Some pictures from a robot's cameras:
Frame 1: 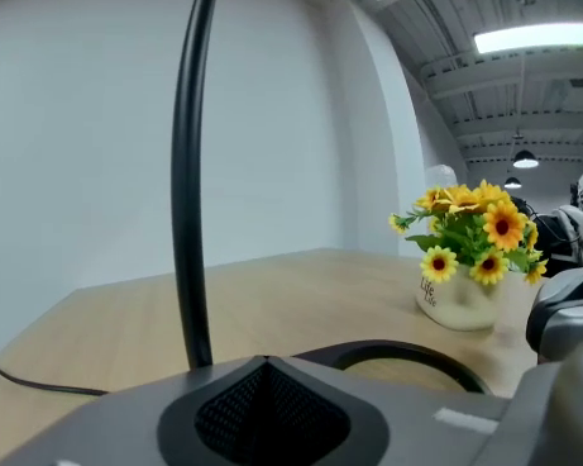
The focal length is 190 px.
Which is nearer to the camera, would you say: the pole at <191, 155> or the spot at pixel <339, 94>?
Looking at the pole at <191, 155> and the spot at pixel <339, 94>, what sits nearer the lens is the pole at <191, 155>.

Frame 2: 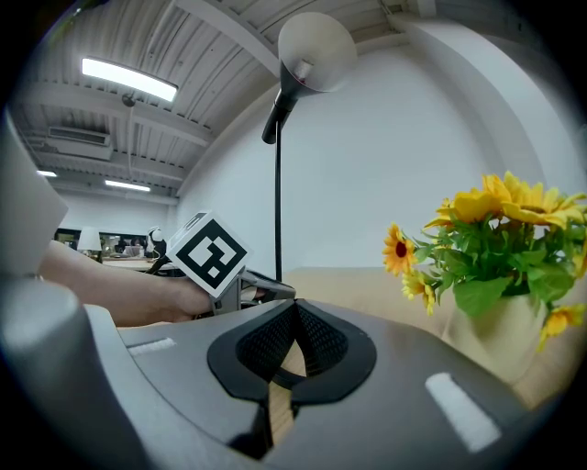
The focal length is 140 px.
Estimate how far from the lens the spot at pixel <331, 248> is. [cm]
The depth of the spot at pixel <331, 248> is 80cm.

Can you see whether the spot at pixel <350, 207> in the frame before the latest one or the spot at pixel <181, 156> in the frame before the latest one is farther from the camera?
Of the pair the spot at pixel <350, 207> in the frame before the latest one and the spot at pixel <181, 156> in the frame before the latest one, the one farther out is the spot at pixel <350, 207> in the frame before the latest one.

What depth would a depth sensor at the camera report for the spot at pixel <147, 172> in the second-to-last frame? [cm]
The spot at pixel <147, 172> in the second-to-last frame sits 49cm from the camera.

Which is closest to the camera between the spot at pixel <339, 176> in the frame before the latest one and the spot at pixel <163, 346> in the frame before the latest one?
In the comparison between the spot at pixel <339, 176> in the frame before the latest one and the spot at pixel <163, 346> in the frame before the latest one, the closer to the camera is the spot at pixel <163, 346> in the frame before the latest one.

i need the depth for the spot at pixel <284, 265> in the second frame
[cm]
The estimated depth of the spot at pixel <284, 265> in the second frame from the camera is 101cm.

